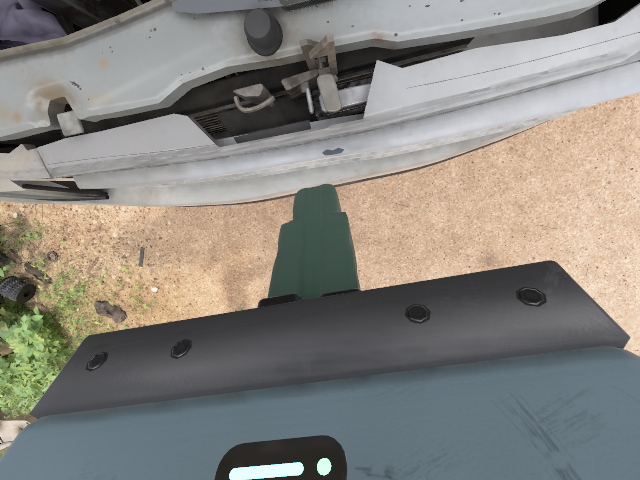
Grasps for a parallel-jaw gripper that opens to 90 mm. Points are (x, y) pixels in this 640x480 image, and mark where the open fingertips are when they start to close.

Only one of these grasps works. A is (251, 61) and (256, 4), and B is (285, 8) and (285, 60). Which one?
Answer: A

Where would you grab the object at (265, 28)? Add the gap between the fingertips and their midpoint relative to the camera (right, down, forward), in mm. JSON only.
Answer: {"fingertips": [[241, 54], [288, 14]], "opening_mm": 47, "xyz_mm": [-44, -163, 238]}

